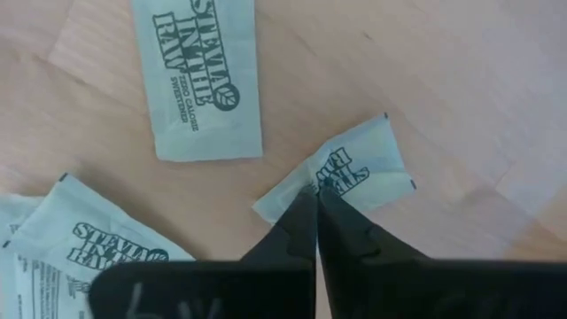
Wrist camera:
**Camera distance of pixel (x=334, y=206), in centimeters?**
About 8.9 cm.

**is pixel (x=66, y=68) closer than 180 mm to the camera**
Yes.

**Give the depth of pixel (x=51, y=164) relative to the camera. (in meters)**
About 0.091 m.

